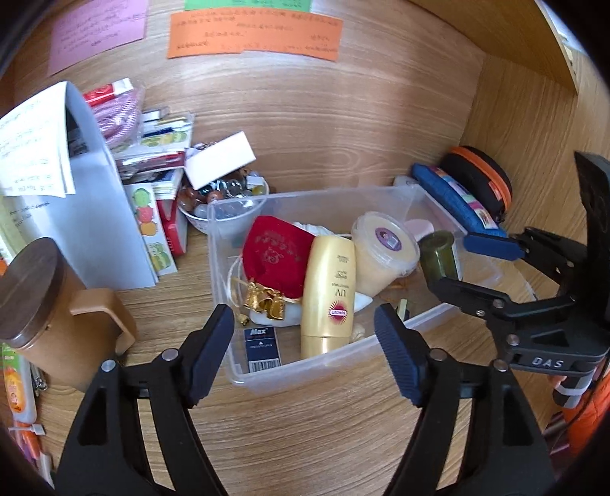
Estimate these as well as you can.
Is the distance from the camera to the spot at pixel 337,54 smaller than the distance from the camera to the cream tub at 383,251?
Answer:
No.
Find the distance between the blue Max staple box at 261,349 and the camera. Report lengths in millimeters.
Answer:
~175 mm.
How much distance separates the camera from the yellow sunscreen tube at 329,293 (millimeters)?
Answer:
~169 mm.
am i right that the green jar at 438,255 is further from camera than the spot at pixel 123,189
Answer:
Yes.
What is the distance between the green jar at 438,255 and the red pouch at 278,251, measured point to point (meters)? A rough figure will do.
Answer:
~0.14 m.
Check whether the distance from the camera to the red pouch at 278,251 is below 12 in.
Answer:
Yes.
